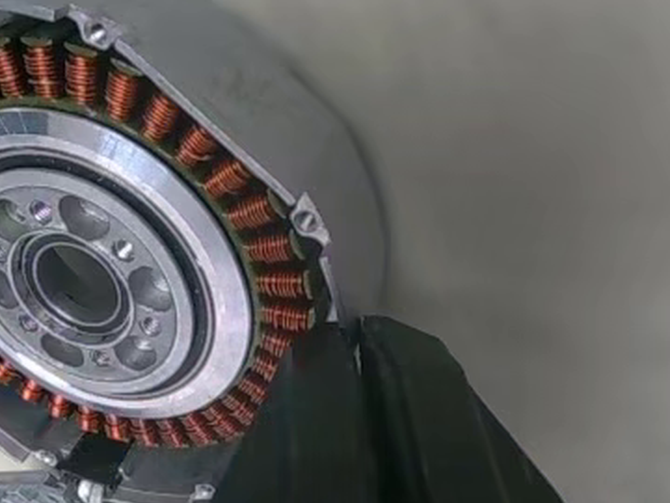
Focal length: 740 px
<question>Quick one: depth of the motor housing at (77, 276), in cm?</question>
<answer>12.2 centimeters.</answer>
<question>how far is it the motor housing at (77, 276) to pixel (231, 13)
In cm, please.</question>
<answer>5.1 centimeters.</answer>
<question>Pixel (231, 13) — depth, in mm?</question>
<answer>105 millimeters.</answer>
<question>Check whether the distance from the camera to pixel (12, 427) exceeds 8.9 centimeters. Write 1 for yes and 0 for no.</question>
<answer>1</answer>
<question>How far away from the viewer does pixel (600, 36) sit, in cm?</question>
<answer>8.6 centimeters.</answer>
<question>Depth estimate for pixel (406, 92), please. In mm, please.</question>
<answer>98 millimeters.</answer>
